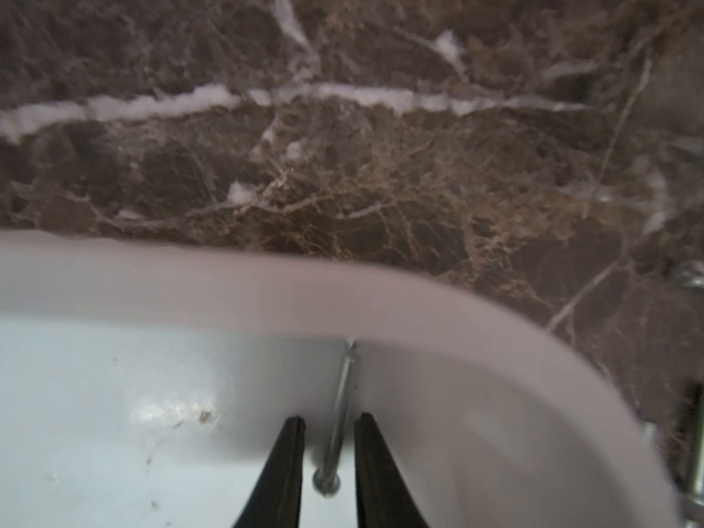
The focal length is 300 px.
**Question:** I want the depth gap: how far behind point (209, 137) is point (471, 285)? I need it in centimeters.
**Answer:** 2.3

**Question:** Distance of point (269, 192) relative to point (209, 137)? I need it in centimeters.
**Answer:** 2.1

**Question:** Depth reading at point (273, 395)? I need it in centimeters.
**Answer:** 9.3

